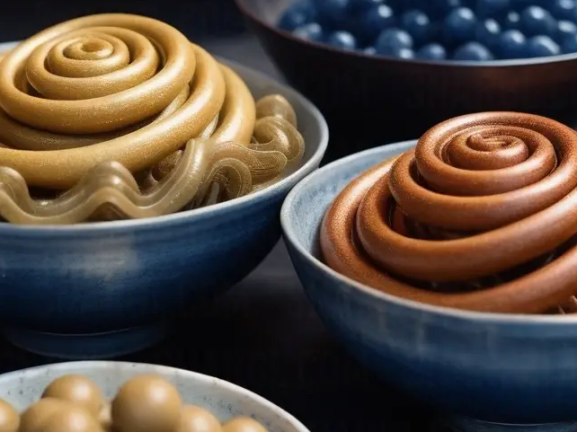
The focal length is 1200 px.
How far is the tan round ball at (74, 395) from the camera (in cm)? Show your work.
Endpoints: (45, 389), (104, 408)
True size ~ 2.2 cm
Apparent size = sqrt((104 - 45)**2 + (408 - 389)**2) = 62 px
Depth = focal length * true size / apparent size = 1200 * 2.2 / 62 = 42.6 cm
